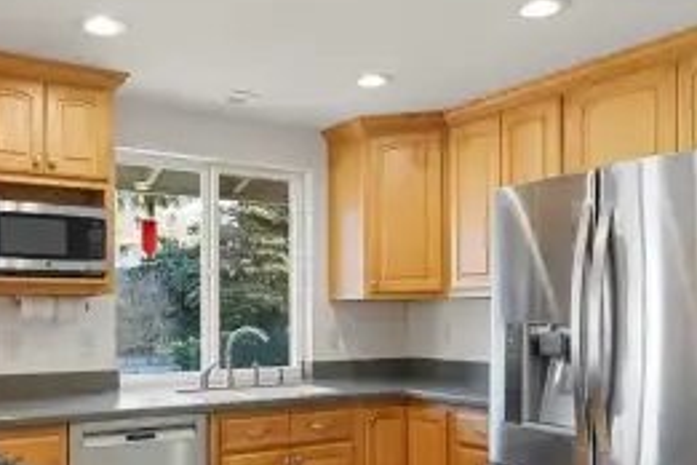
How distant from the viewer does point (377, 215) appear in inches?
165

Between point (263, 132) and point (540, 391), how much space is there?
211cm

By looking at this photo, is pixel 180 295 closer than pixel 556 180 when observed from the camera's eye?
No

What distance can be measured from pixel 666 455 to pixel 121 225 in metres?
2.59

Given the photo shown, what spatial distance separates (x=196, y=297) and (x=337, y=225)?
3.02 feet

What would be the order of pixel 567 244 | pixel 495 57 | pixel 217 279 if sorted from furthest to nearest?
1. pixel 217 279
2. pixel 495 57
3. pixel 567 244

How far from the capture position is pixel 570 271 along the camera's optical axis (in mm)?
2784

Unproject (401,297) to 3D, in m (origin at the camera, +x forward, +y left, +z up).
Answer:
(4.20, -0.26, -0.37)

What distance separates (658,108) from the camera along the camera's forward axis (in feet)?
10.7

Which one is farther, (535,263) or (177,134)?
(177,134)

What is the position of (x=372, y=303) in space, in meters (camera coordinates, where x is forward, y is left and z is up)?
(4.58, -0.11, -0.43)

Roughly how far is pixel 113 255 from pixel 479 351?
2.10 metres

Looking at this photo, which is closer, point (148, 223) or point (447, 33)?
point (447, 33)

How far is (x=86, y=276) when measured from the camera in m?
3.05

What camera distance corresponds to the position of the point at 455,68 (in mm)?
3498

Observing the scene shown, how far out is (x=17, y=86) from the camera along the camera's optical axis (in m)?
3.02

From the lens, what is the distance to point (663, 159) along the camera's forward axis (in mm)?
2538

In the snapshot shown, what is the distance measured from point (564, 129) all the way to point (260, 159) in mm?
1543

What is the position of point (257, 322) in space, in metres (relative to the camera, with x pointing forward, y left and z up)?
(4.21, 0.52, -0.51)

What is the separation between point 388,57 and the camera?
10.8 feet

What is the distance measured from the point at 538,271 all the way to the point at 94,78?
1.95m

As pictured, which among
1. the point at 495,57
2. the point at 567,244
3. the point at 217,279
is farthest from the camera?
the point at 217,279

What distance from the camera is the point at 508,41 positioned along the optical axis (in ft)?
10.5
